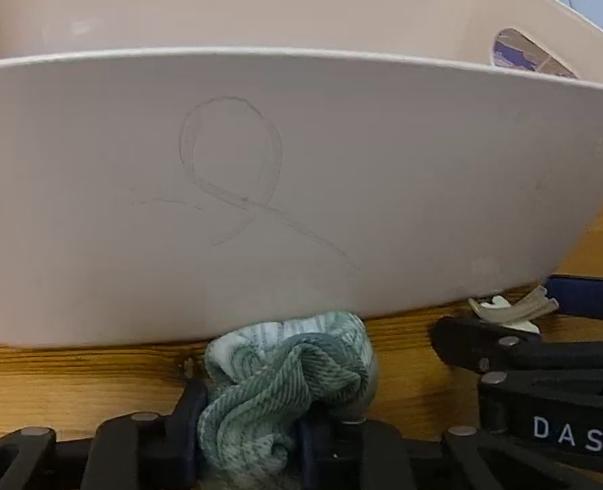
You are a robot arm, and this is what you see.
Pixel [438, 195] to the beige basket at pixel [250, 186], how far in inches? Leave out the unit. 2.2
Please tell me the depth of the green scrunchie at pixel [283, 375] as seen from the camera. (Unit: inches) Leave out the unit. 4.5
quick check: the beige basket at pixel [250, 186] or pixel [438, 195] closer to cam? beige basket at pixel [250, 186]
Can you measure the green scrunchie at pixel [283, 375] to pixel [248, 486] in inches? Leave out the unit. 1.1
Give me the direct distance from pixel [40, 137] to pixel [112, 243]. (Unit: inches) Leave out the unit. 1.5
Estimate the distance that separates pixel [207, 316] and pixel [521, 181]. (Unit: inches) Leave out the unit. 4.4
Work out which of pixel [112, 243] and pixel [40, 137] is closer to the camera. pixel [40, 137]
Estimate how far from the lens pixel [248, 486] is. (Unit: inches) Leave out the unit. 4.3
